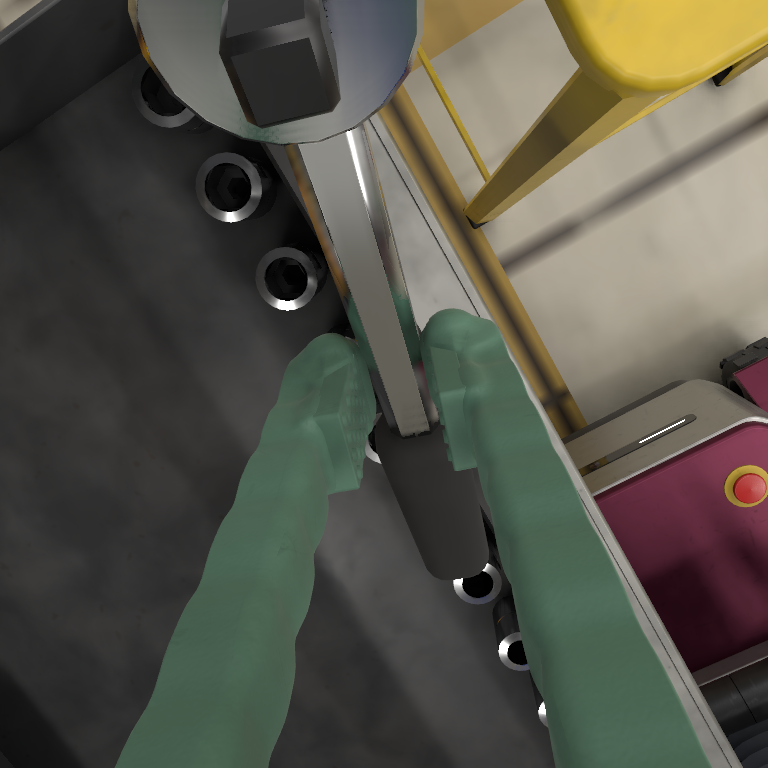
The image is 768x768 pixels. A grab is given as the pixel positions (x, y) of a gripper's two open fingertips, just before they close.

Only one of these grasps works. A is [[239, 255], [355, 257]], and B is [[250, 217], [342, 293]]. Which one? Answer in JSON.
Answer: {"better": "A", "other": "blocked"}

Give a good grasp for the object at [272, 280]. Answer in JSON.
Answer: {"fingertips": [[269, 228], [322, 315]]}

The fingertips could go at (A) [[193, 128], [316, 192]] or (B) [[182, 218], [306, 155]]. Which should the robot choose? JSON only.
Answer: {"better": "B", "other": "blocked"}

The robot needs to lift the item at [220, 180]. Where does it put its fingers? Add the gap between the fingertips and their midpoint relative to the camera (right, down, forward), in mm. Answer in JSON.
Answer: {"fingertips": [[244, 134], [244, 239]], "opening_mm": 54, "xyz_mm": [-74, -103, 372]}

